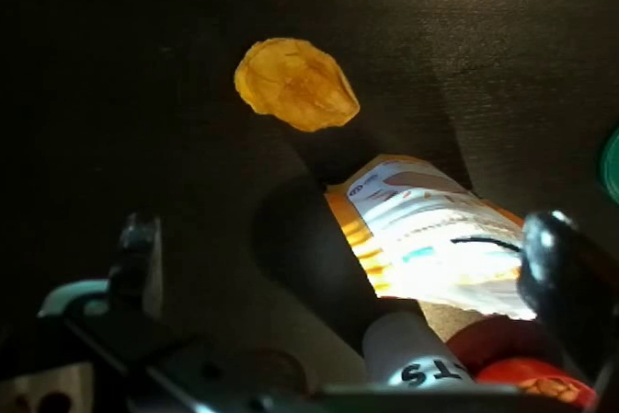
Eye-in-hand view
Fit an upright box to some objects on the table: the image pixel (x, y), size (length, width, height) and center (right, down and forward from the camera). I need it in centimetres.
crumpled paper wrapper: [292, 81]; [8.9, 5.6, 1.8]; [-0.8, -8.8, 48.3] cm

